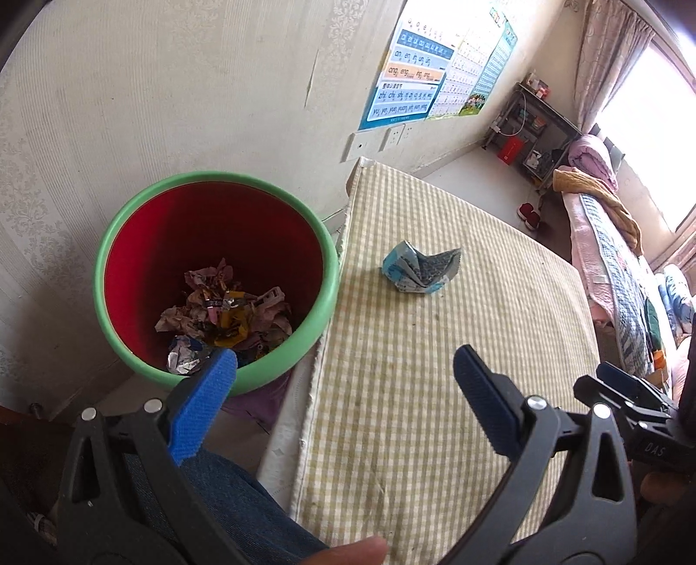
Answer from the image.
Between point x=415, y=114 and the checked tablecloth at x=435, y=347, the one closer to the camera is the checked tablecloth at x=435, y=347.
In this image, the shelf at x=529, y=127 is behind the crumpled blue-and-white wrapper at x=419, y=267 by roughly 149.1 cm.
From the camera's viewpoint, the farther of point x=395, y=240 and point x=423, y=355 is point x=395, y=240.
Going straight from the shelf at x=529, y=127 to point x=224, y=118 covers 260.4 cm.
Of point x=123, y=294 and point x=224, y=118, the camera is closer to point x=123, y=294.
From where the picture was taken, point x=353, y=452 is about 18.4 cm away.
